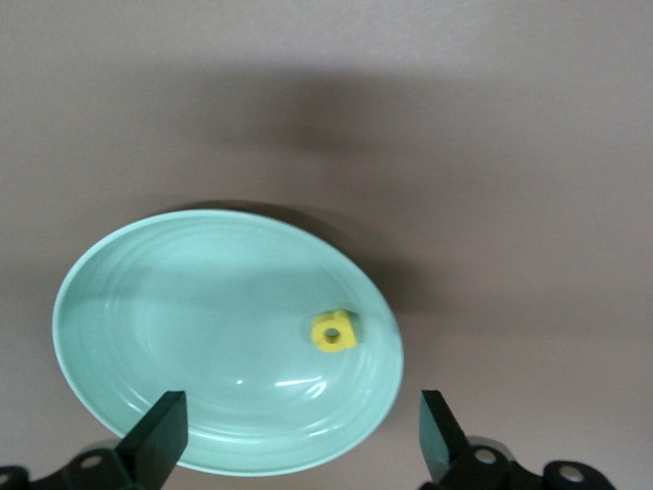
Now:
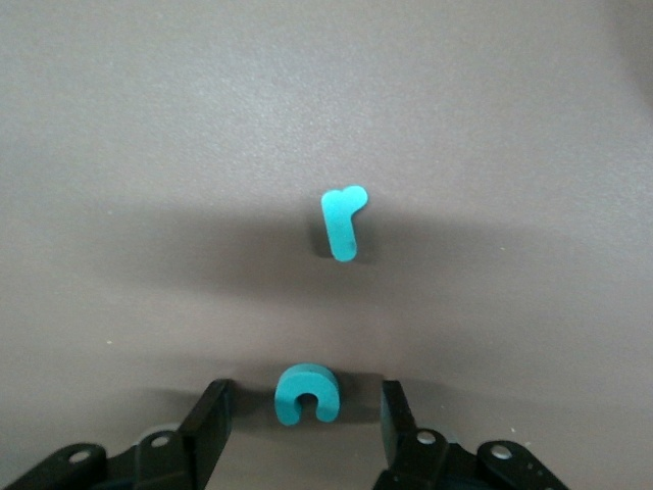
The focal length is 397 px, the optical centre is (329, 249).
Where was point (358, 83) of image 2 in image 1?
out of view
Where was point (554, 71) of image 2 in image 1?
out of view
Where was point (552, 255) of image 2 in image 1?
out of view
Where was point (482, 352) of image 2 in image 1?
out of view
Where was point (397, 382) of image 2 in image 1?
on the gripper
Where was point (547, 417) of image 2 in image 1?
out of view
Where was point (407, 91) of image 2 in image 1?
out of view
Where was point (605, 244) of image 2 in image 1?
out of view
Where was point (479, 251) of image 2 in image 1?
out of view
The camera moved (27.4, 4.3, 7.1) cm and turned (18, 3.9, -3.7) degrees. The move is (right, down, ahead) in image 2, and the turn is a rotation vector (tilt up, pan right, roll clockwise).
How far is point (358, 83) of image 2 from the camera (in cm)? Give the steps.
Match in image 1: out of view, so can't triangulate
Depth by eye ≈ 13.6 cm
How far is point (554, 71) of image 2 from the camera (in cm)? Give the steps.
Match in image 1: out of view, so can't triangulate
Depth by eye ≈ 13.9 cm
